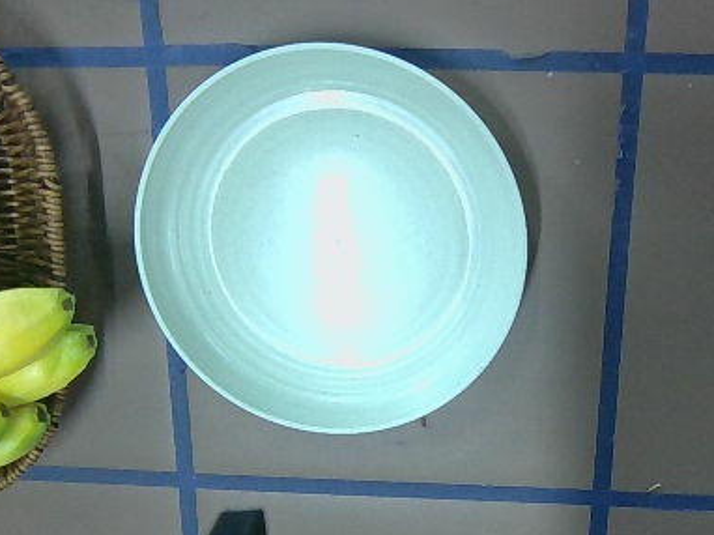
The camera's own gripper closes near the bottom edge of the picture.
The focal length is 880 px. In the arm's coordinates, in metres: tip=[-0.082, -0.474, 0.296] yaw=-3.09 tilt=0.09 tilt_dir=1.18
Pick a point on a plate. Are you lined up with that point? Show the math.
Plate: pixel (331, 240)
Spot straight below the gripper: (524, 228)
Offset right in the image ≈ -0.100 m
Offset up in the image ≈ -0.008 m
Image right, in the arm's axes = (cos(yaw), sin(yaw)) = (cos(-3.09), sin(-3.09)) = (-0.999, -0.052)
Image up, in the arm's axes = (-sin(yaw), cos(yaw)) = (0.052, -0.999)
Move = offset right · image right + offset up · image up = -0.100 · (-0.999, -0.052) + (-0.008) · (0.052, -0.999) = (0.099, 0.013) m
New position = tip + move = (-0.082, -0.474) + (0.099, 0.013) = (0.017, -0.461) m
Distance to move = √(0.099² + 0.013²) = 0.100 m
Lined up (within 0.02 m)? 0.100 ≥ 0.02, so no
